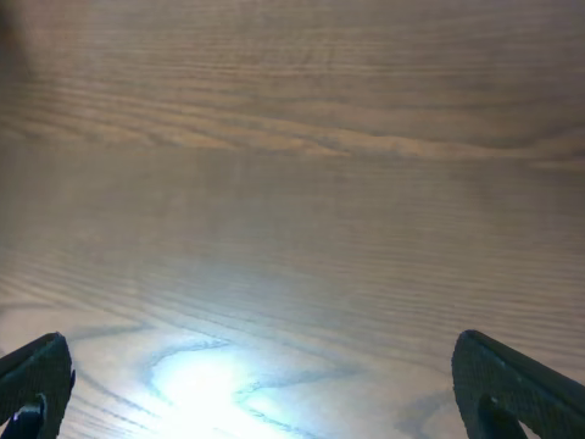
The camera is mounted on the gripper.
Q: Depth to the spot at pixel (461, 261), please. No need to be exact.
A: About 33 cm from the camera.
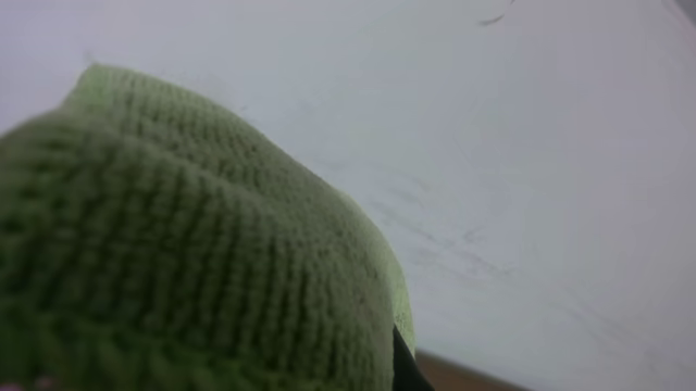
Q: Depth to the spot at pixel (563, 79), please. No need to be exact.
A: About 22 cm from the camera.
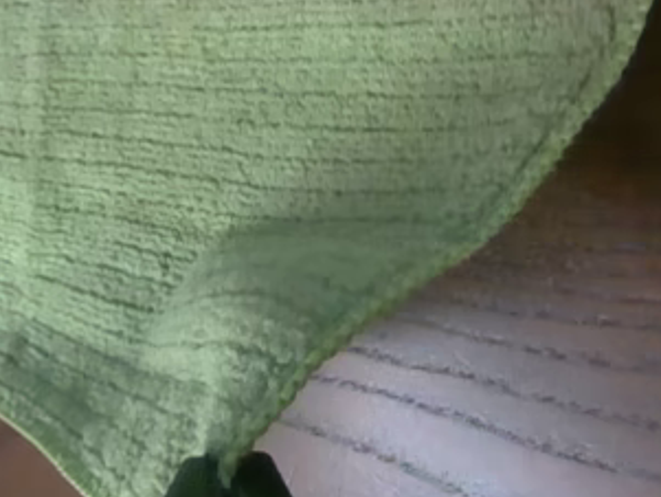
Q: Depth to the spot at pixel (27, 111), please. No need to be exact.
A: About 20 cm from the camera.
